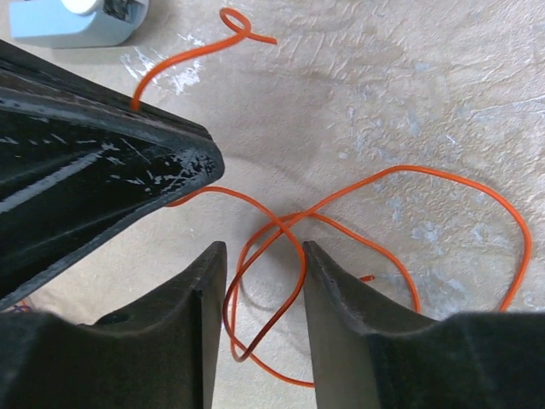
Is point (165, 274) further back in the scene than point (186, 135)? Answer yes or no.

yes

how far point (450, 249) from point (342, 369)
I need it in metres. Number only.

0.083

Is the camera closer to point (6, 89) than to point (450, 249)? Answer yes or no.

yes

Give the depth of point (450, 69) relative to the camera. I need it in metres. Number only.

0.128

